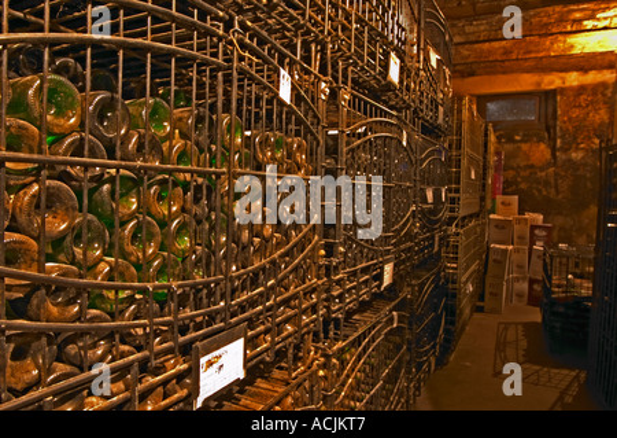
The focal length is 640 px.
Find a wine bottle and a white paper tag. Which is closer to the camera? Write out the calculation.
Wine bottle: at (55, 103), depth ≈ 92.4 cm
White paper tag: at (220, 368), depth ≈ 110.4 cm
Comparison: 92.4 < 110.4
Answer: wine bottle
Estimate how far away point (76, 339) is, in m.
0.946
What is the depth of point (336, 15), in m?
1.494
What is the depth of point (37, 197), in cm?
88.7
